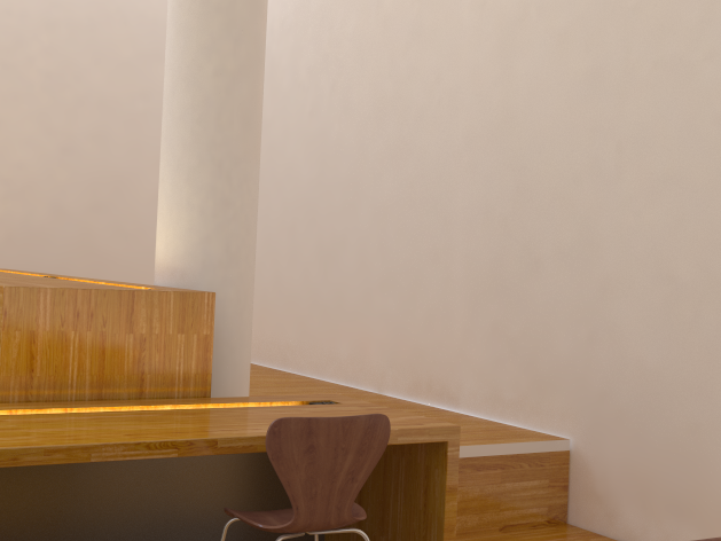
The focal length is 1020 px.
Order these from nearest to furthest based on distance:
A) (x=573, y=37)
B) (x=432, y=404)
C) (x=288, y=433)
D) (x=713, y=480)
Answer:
(x=288, y=433), (x=713, y=480), (x=573, y=37), (x=432, y=404)

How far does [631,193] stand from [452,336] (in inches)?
54.1

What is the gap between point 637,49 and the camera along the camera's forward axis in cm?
437

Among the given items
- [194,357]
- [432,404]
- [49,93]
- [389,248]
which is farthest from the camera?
[49,93]

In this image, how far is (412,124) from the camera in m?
5.74

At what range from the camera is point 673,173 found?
13.8ft

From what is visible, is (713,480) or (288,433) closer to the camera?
(288,433)

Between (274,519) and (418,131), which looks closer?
(274,519)

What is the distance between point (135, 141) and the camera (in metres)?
7.28

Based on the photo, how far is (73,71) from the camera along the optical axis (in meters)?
7.02

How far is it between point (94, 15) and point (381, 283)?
298 centimetres

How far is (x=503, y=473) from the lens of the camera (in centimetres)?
441

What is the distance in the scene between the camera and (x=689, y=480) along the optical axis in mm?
4082

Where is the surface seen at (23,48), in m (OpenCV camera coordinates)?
(-2.31, -1.52, 6.82)

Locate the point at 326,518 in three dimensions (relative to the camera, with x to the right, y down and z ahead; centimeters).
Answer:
(-9, 68, 279)

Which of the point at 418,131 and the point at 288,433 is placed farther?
the point at 418,131

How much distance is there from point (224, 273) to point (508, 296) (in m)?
1.55

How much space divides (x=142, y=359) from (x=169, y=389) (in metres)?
0.15

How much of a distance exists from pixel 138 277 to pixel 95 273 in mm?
319

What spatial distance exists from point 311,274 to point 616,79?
2734 mm

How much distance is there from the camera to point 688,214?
4.13 m

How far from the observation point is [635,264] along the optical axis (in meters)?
4.34

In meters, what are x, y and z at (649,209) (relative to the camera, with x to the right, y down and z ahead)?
(1.20, -0.26, 4.29)
